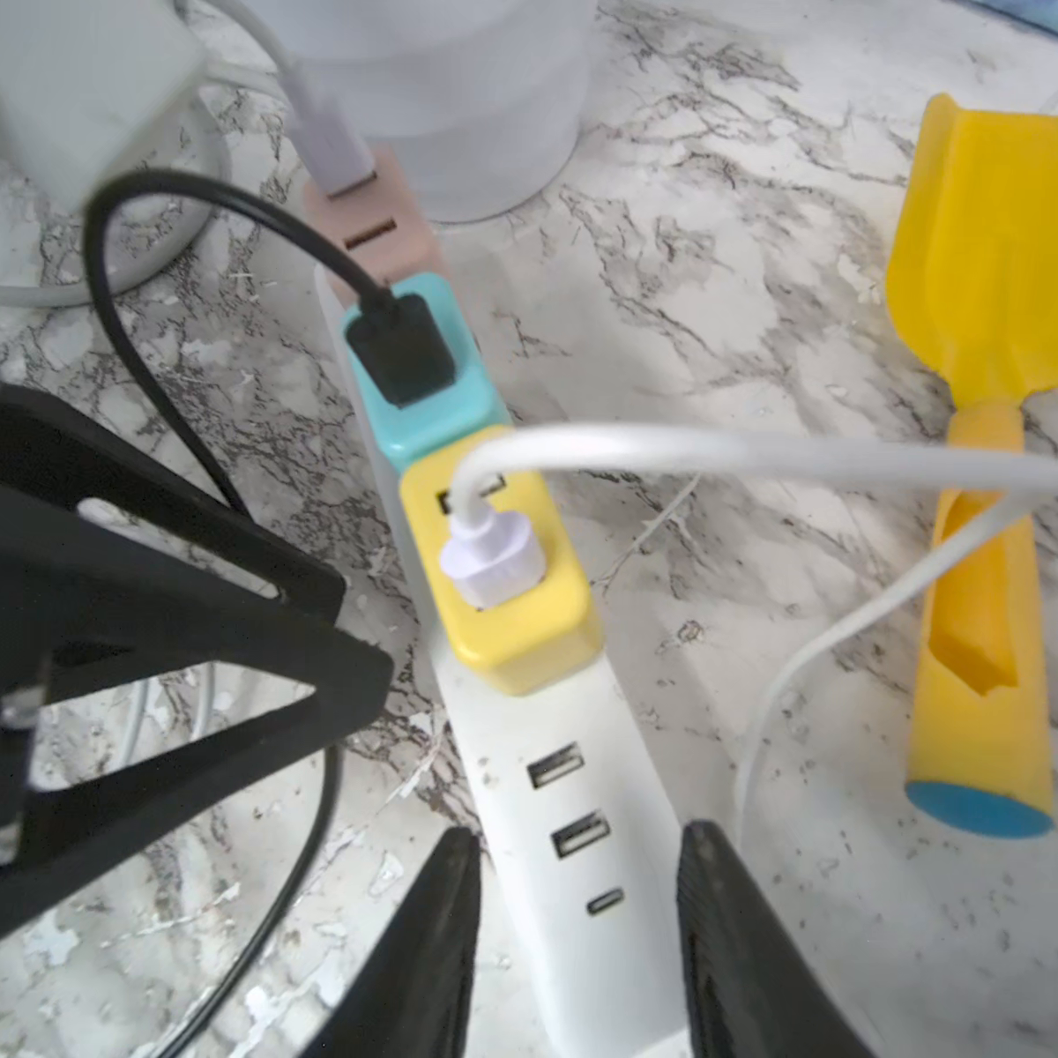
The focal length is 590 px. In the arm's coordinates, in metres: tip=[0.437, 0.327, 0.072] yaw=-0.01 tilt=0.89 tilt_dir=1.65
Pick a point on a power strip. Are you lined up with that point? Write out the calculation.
Power strip: at (619, 761)
Where the gripper would land if lowered straight down: (585, 850)
Offset right in the picture ≈ 0.008 m
Offset up in the picture ≈ 0.017 m
Picture right, in the arm's axes = (cos(yaw), sin(yaw)) = (cos(-0.01), sin(-0.01)) = (1.000, -0.010)
Picture up, in the arm's axes = (-sin(yaw), cos(yaw)) = (0.010, 1.000)
Move = offset right × picture right + offset up × picture up = 0.008 × (1.000, -0.010) + 0.017 × (0.010, 1.000) = (0.008, 0.017) m
Target = tip + move = (0.437, 0.327) + (0.008, 0.017) = (0.445, 0.344) m
Distance to move = √(0.008² + 0.017²) = 0.019 m
Lined up (within 0.02 m)? 0.019 < 0.02, so yes
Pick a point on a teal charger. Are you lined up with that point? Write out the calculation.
Teal charger: at (391, 431)
Where the gripper would land if lowered straight down: (585, 850)
Offset right in the picture ≈ -0.034 m
Offset up in the picture ≈ 0.070 m
Picture right, in the arm's axes = (cos(yaw), sin(yaw)) = (cos(-0.01), sin(-0.01)) = (1.000, -0.010)
Picture up, in the arm's axes = (-sin(yaw), cos(yaw)) = (0.010, 1.000)
Move = offset right × picture right + offset up × picture up = -0.034 × (1.000, -0.010) + 0.070 × (0.010, 1.000) = (-0.033, 0.070) m
Target = tip + move = (0.437, 0.327) + (-0.033, 0.070) = (0.404, 0.397) m
Distance to move = √((-0.033)² + 0.070²) = 0.077 m
Lined up (within 0.02 m)? 0.077 ≥ 0.02, so no
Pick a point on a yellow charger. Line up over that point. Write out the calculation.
Yellow charger: at (518, 630)
Where the gripper would land if lowered straight down: (585, 850)
Offset right in the picture ≈ -0.007 m
Offset up in the picture ≈ 0.032 m
Picture right, in the arm's axes = (cos(yaw), sin(yaw)) = (cos(-0.01), sin(-0.01)) = (1.000, -0.010)
Picture up, in the arm's axes = (-sin(yaw), cos(yaw)) = (0.010, 1.000)
Move = offset right × picture right + offset up × picture up = -0.007 × (1.000, -0.010) + 0.032 × (0.010, 1.000) = (-0.007, 0.032) m
Target = tip + move = (0.437, 0.327) + (-0.007, 0.032) = (0.430, 0.359) m
Distance to move = √((-0.007)² + 0.032²) = 0.033 m
Already lined up (within 0.02 m)? 0.033 ≥ 0.02, so no
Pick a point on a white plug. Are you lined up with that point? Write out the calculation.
White plug: at (492, 558)
Where the gripper would land if lowered straight down: (585, 850)
Offset right in the picture ≈ -0.008 m
Offset up in the picture ≈ 0.038 m
Picture right, in the arm's axes = (cos(yaw), sin(yaw)) = (cos(-0.01), sin(-0.01)) = (1.000, -0.010)
Picture up, in the arm's axes = (-sin(yaw), cos(yaw)) = (0.010, 1.000)
Move = offset right × picture right + offset up × picture up = -0.008 × (1.000, -0.010) + 0.038 × (0.010, 1.000) = (-0.008, 0.038) m
Target = tip + move = (0.437, 0.327) + (-0.008, 0.038) = (0.429, 0.365) m
Distance to move = √((-0.008)² + 0.038²) = 0.039 m
Lined up (within 0.02 m)? 0.039 ≥ 0.02, so no
